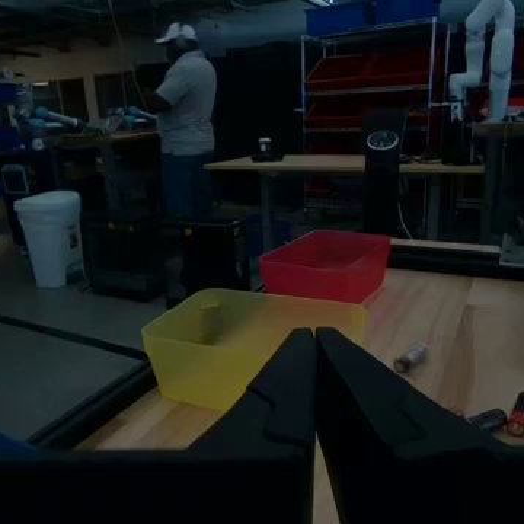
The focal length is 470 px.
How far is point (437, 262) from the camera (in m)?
0.739
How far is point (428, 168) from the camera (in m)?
2.548
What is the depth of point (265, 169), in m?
2.965
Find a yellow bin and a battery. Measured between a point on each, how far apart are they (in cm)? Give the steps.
Yellow bin: pixel (200, 350), depth ≈ 39.6 cm
Battery: pixel (523, 409), depth ≈ 38.3 cm
Difference in the image plane ≈ 27.0 cm
Depth difference = 39.6 - 38.3 = 1.3 cm
Distance = sqrt(difference in the image plane^2 + depth difference^2) = sqrt(27.0^2 + 1.3^2) = 27.0 cm
